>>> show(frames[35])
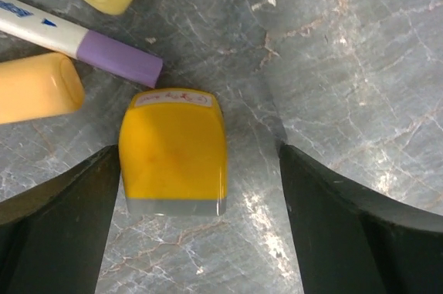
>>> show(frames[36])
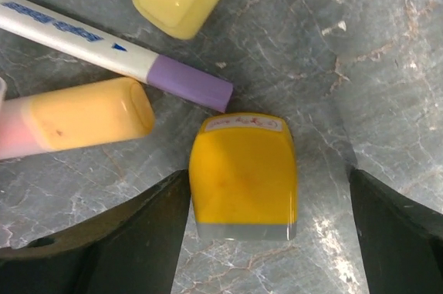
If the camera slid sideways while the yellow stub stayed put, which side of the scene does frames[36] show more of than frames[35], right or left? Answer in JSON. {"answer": "left"}
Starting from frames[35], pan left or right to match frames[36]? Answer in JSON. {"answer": "left"}
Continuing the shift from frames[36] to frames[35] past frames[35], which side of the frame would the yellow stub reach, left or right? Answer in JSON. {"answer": "left"}
